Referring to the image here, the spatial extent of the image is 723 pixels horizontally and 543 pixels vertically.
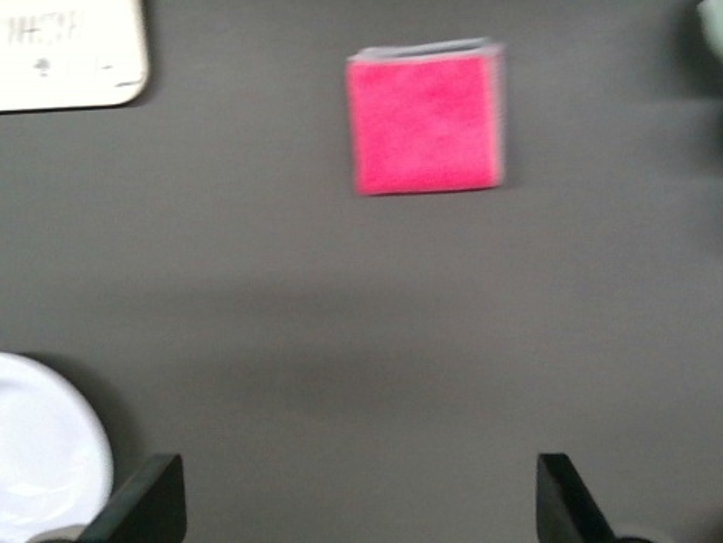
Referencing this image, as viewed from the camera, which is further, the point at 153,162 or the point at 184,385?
the point at 184,385

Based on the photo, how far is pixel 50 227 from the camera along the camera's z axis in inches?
23.75

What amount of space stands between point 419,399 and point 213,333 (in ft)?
0.683

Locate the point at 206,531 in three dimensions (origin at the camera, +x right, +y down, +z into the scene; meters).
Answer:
(-0.165, 0.276, 0.649)

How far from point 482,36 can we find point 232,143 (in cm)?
23.7

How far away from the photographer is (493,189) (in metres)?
0.510

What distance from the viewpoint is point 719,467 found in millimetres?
524

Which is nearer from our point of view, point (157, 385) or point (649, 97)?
point (649, 97)

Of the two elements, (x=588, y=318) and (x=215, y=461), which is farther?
(x=215, y=461)

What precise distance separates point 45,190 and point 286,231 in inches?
9.66

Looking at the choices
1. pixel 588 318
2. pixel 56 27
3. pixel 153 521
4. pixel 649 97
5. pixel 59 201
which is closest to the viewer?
pixel 153 521

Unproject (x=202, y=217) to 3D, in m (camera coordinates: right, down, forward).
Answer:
(-0.147, -0.051, 0.568)

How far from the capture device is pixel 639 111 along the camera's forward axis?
18.64 inches

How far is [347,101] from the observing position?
1.698 feet

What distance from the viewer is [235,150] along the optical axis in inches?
21.55

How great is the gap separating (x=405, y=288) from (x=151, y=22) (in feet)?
1.072

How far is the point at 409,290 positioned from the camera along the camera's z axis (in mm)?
544

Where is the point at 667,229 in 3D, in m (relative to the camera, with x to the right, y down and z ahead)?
(0.256, -0.035, 0.489)

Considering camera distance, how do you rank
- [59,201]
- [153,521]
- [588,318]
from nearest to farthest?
[153,521]
[588,318]
[59,201]

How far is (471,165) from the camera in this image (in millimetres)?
492

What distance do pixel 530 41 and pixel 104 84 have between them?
380mm

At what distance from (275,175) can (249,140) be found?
0.038m

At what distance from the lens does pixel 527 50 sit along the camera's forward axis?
1.574 feet
